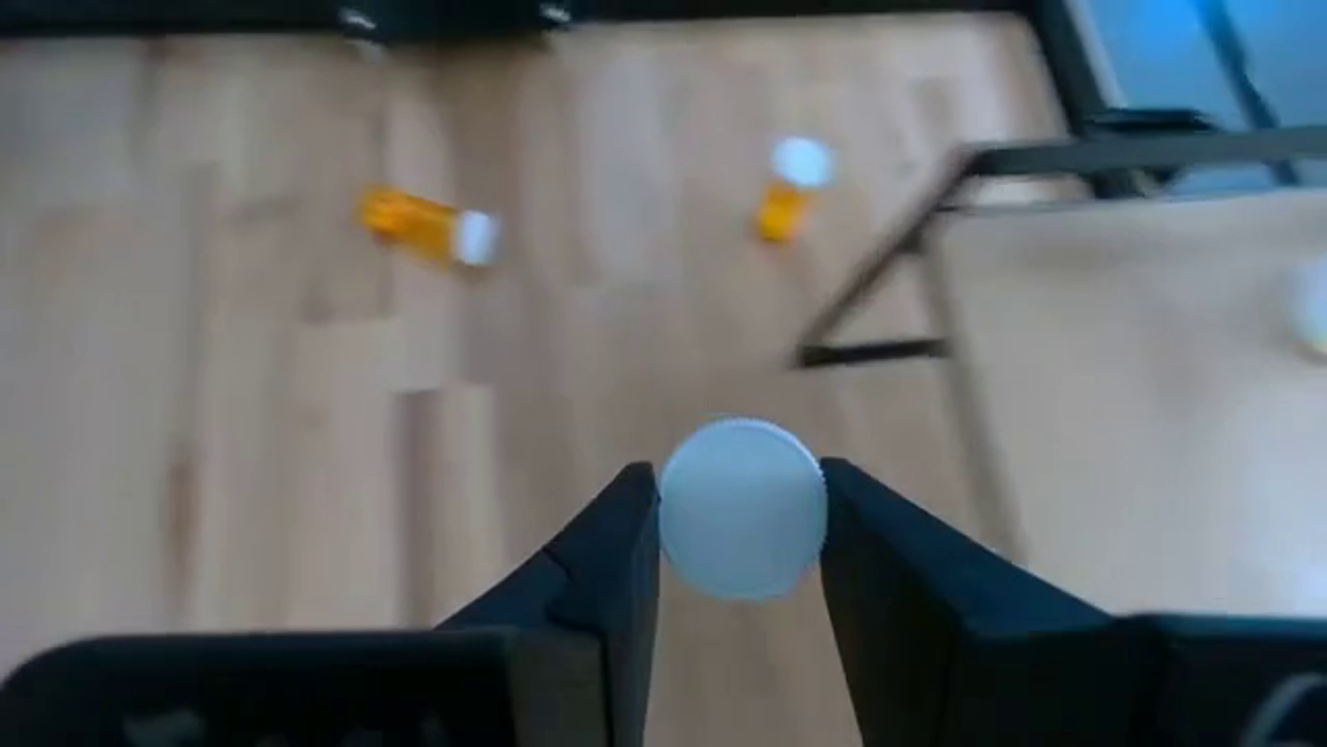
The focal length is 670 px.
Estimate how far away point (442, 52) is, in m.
0.39
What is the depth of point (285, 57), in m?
0.37
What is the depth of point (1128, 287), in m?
0.22
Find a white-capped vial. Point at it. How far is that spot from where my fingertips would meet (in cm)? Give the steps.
Where the fingertips would meet: at (743, 488), depth ≈ 10.9 cm
White-capped vial: at (741, 507), depth ≈ 10.1 cm
Forward = object depth − fingertip depth = 10.1 − 10.9 = -0.8 cm
Right of the fingertips ≈ -0.1 cm
Down from the fingertips ≈ 0.2 cm
Total distance = √(forward² + right² + down²) = √((-0.8)² + (-0.1)² + 0.2²) = 0.8 cm
